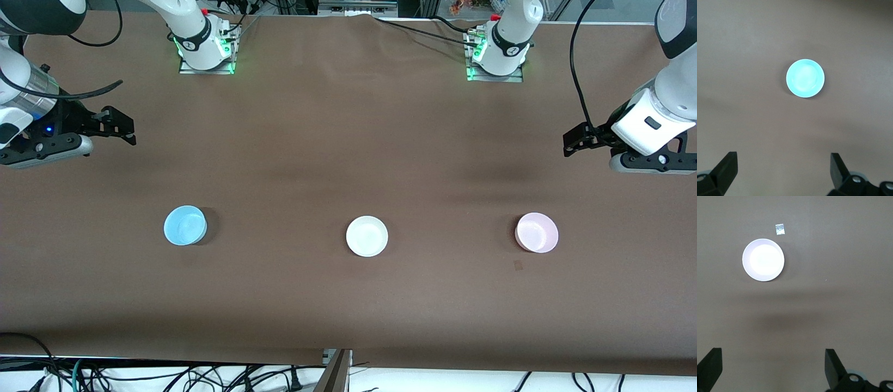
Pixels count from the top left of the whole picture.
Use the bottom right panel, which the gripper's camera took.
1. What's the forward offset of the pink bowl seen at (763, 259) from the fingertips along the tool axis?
Still 15.1 inches.
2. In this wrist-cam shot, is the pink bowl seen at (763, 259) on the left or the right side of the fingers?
Left for the pink bowl seen at (763, 259).
